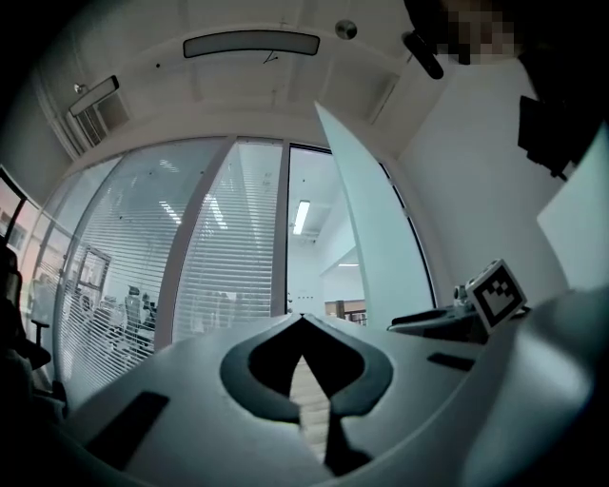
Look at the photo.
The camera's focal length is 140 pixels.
Checking: how far is the surface at (316, 242) from my camera right now?
A: 19290 millimeters
B: 9120 millimeters
C: 4311 millimeters
D: 2038 millimeters
C

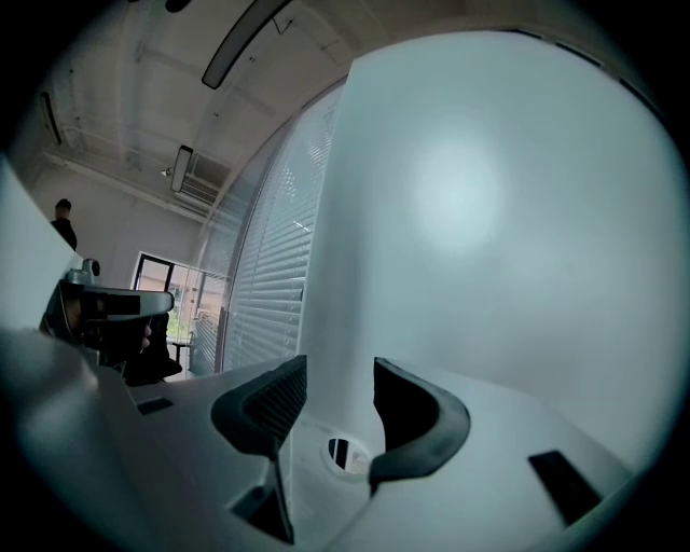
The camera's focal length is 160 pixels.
Checking: how far is the surface at (346, 350) from my camera right now?
A: 57 millimeters
B: 132 millimeters
C: 87 millimeters
D: 201 millimeters
D

